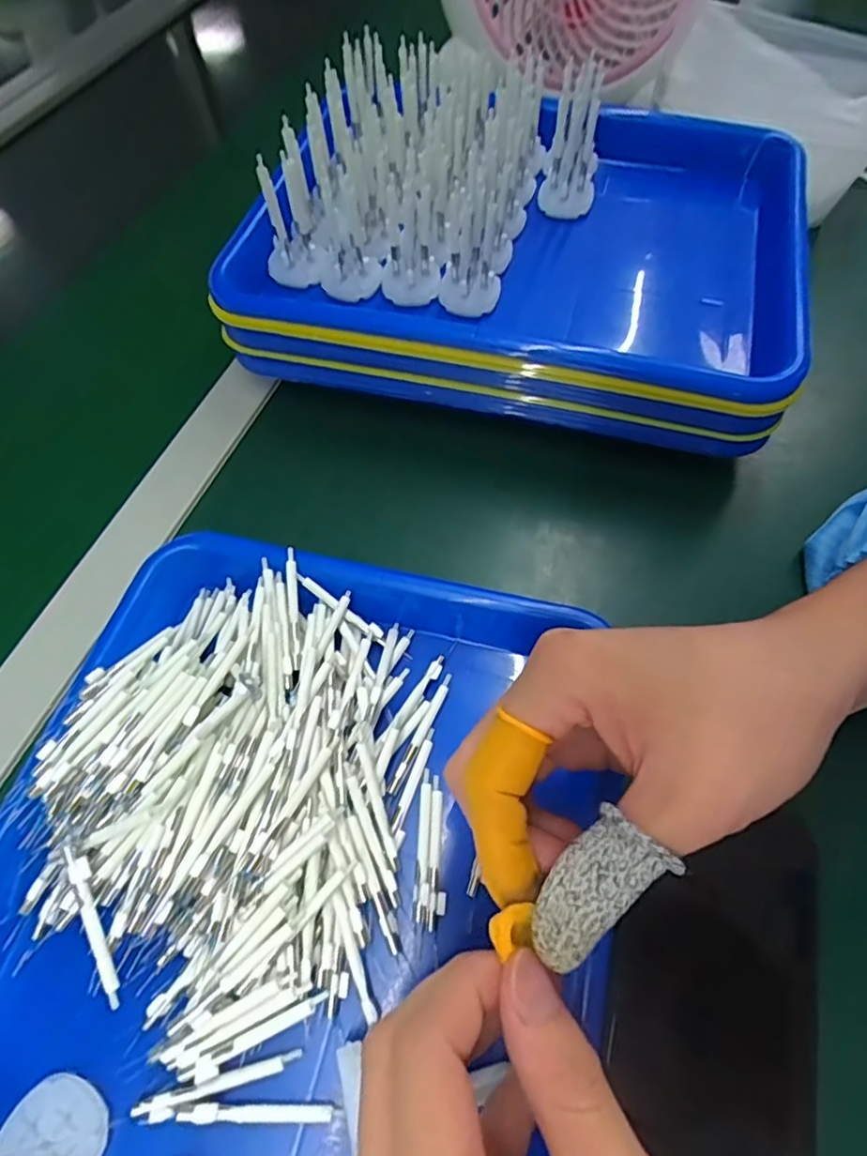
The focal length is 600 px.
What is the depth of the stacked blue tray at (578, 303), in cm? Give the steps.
Endpoints: (214, 261), (812, 363)
Physical size ~ 37.1 cm
Size in pixels = sqrt((812 - 214)**2 + (363 - 261)**2) = 607 px
Distance from the camera = focal length * physical size / size in pixels = 600 * 37.1 / 607 = 36.7 cm
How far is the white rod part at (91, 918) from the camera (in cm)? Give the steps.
Endpoints: (70, 846), (113, 1011)
Physical size ~ 6.3 cm
Size in pixels = sqrt((113 - 70)**2 + (1011 - 846)**2) = 171 px
Distance from the camera = focal length * physical size / size in pixels = 600 * 6.3 / 171 = 22.1 cm
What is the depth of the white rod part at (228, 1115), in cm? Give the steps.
Endpoints: (146, 1115), (335, 1112)
Physical size ~ 6.5 cm
Size in pixels = sqrt((335 - 146)**2 + (1115 - 1112)**2) = 189 px
Distance from the camera = focal length * physical size / size in pixels = 600 * 6.5 / 189 = 20.6 cm
